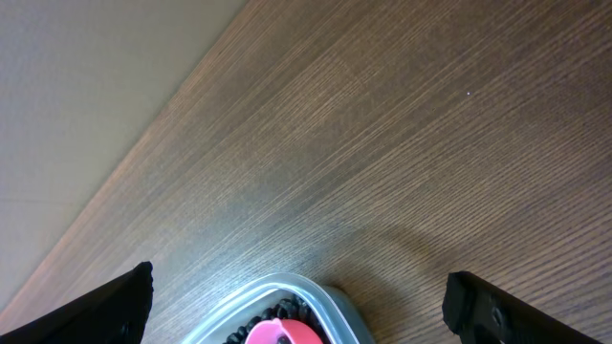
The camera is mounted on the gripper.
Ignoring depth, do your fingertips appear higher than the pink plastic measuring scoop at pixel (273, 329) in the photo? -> Yes
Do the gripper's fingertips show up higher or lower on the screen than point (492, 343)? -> Higher
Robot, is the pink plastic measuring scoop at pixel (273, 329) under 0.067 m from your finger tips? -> No
